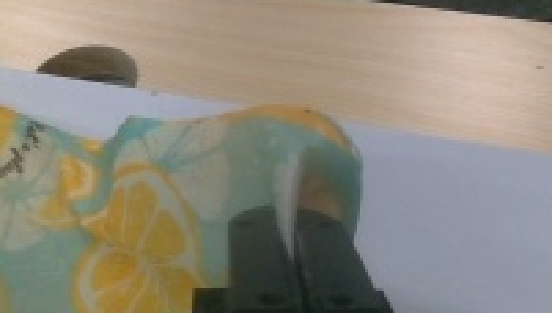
[request] Estimate the real-world distance between pixel x=190, y=75 and pixel x=454, y=34. Give it in m. Round it.
[reply] 0.12
[request] how far away is pixel x=547, y=278 from the camera in this shot
Give it in m. Round it.
[reply] 0.17
[request] Give me the range from the camera to pixel x=454, y=34. Give it in m. Round it.
[reply] 0.27
[request] Distance from pixel x=503, y=12 to pixel x=199, y=26 in m? Round it.
[reply] 1.25
